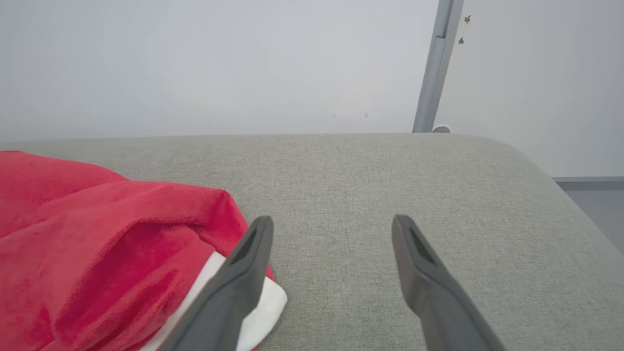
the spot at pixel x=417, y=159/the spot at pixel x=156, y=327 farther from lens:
the spot at pixel x=417, y=159
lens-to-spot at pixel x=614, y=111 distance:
66.0cm
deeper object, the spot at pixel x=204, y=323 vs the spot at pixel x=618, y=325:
the spot at pixel x=618, y=325
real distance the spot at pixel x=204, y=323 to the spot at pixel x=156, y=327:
12.4cm
